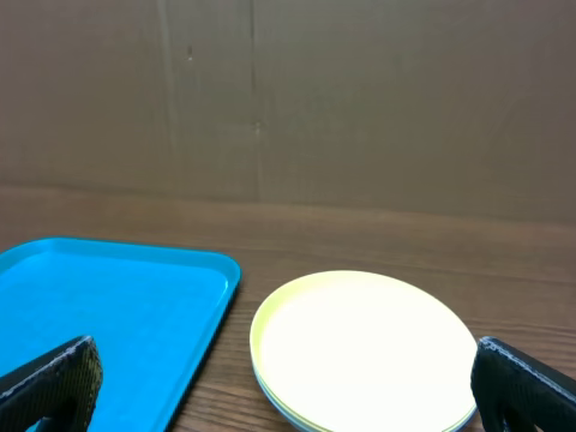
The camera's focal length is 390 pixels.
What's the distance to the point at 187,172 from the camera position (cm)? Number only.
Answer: 66.1
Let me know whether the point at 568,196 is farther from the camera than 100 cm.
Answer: No
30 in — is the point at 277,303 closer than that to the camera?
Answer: Yes
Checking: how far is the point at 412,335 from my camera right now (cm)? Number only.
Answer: 34.0
